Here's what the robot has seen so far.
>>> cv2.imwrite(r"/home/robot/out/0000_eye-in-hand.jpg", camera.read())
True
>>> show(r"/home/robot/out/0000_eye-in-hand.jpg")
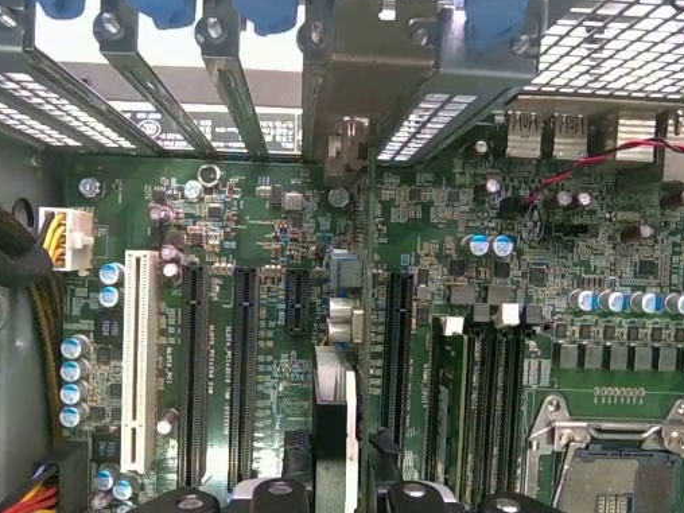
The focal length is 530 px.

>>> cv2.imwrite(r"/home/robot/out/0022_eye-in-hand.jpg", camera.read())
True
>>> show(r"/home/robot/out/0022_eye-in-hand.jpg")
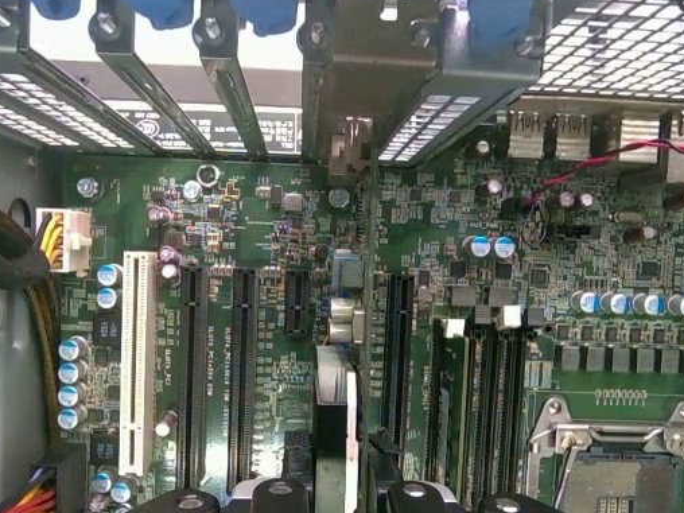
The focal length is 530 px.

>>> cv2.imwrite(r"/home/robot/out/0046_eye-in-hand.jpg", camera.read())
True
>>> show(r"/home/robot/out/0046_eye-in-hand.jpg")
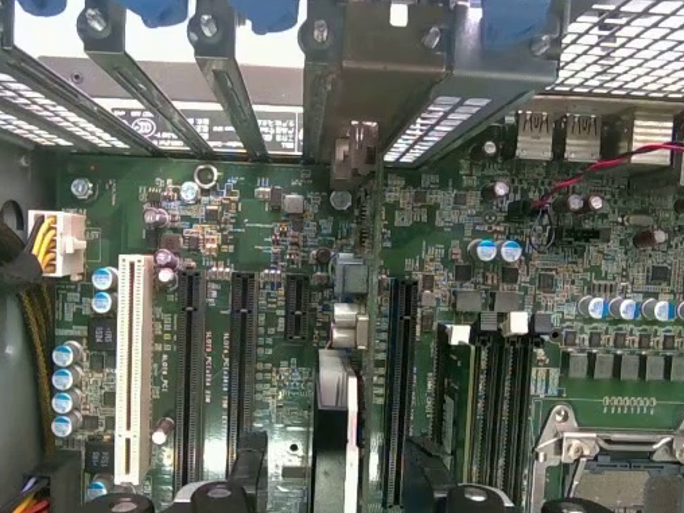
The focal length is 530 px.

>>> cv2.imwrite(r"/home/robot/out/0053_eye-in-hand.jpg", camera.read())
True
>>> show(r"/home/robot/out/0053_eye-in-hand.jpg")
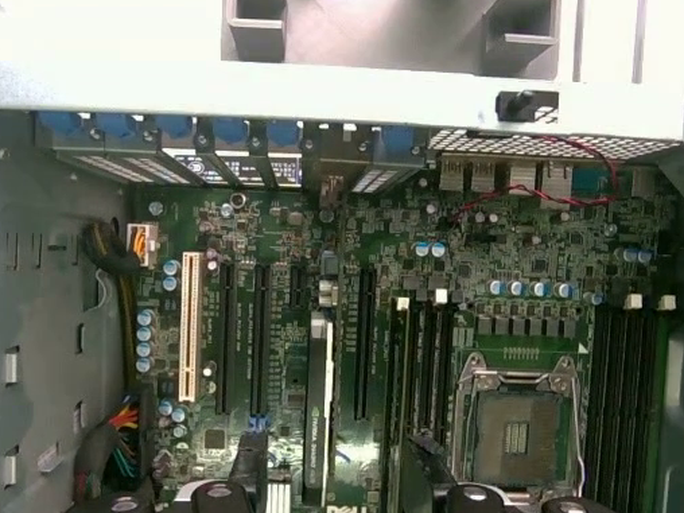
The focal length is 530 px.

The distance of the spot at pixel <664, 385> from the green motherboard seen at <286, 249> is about 247mm.
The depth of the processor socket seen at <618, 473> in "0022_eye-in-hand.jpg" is 221mm.
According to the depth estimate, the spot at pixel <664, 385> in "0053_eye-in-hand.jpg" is 331mm from the camera.
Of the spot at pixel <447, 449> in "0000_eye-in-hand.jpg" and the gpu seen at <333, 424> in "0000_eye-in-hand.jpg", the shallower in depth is the gpu seen at <333, 424> in "0000_eye-in-hand.jpg".
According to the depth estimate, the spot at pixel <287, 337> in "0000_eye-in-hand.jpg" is 214mm from the camera.
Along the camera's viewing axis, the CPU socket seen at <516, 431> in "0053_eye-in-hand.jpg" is 322mm out.
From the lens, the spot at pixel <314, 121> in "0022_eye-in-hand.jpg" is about 153mm away.
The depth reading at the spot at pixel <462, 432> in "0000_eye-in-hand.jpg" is 216mm.
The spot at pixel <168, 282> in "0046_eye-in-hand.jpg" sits 195mm from the camera.
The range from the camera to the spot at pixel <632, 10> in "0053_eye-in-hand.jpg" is 351mm.
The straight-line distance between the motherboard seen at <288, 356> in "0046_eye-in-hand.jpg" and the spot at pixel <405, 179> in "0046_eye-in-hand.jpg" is 83mm.
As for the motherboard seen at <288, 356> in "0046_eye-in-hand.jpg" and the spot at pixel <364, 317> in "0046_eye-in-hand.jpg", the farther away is the motherboard seen at <288, 356> in "0046_eye-in-hand.jpg".
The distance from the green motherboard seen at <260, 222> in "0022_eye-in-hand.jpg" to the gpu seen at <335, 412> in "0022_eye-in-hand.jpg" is 103mm.
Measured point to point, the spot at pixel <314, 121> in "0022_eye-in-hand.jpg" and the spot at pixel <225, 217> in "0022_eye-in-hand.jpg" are 74mm apart.
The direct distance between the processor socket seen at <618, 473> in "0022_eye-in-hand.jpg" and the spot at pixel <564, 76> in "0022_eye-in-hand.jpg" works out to 162mm.
